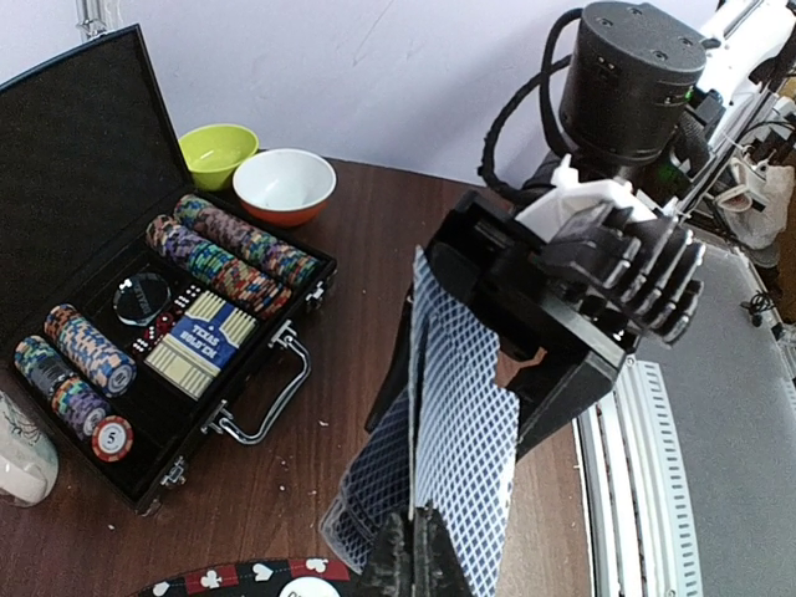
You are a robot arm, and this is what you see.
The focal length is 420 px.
The lateral shift required before the jaws line up with the case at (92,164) is 32.0 cm to the left.
The along-axis distance from the fingertips to the case works out to 27.9 cm.
Going by the hand-eye camera, the hand must shift toward the case up.
